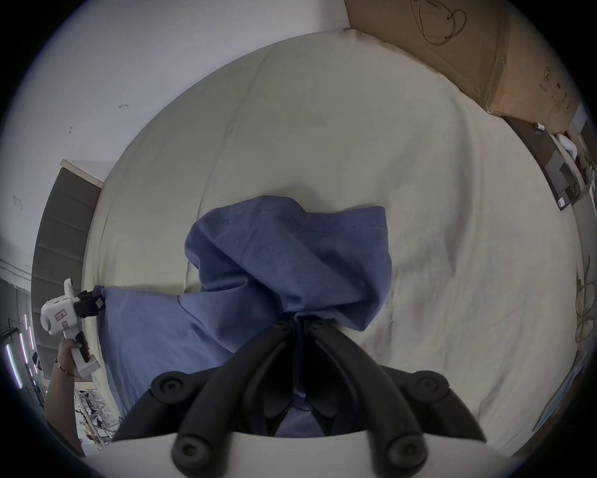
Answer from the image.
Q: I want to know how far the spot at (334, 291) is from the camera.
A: 10.4 centimetres
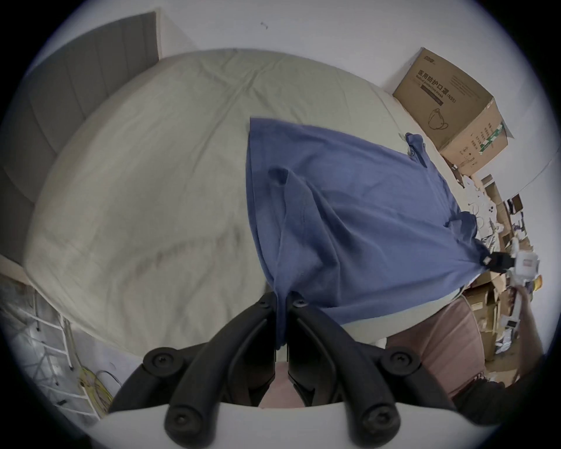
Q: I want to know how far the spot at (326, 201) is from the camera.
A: 20.5 centimetres
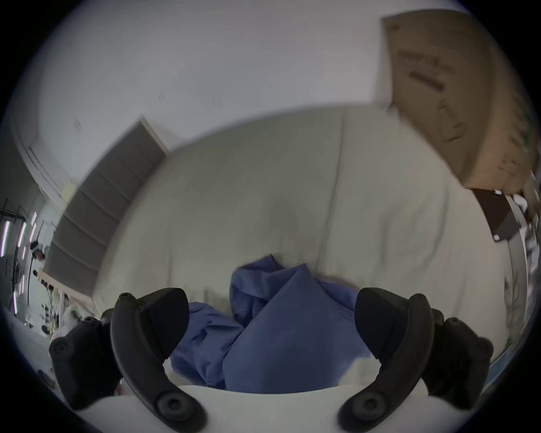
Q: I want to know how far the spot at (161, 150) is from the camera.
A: 95.5 centimetres
